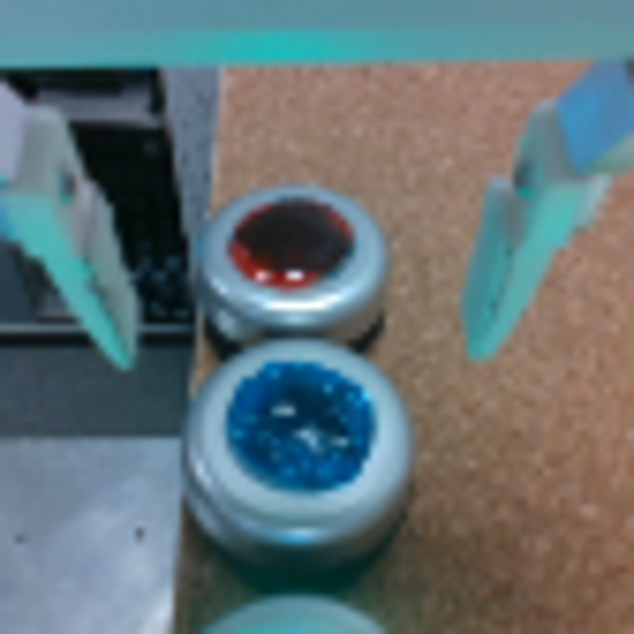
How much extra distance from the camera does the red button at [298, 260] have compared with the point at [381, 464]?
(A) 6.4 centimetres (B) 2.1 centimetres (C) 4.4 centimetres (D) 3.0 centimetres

(C)

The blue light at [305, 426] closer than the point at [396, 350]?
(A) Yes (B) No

(A)

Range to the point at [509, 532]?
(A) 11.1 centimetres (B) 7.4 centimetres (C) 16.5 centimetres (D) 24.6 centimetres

(D)

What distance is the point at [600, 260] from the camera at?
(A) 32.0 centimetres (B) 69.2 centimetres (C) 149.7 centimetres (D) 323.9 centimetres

(A)

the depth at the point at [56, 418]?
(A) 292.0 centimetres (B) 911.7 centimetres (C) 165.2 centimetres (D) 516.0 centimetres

(C)

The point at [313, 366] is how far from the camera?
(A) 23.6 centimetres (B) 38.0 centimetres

(A)

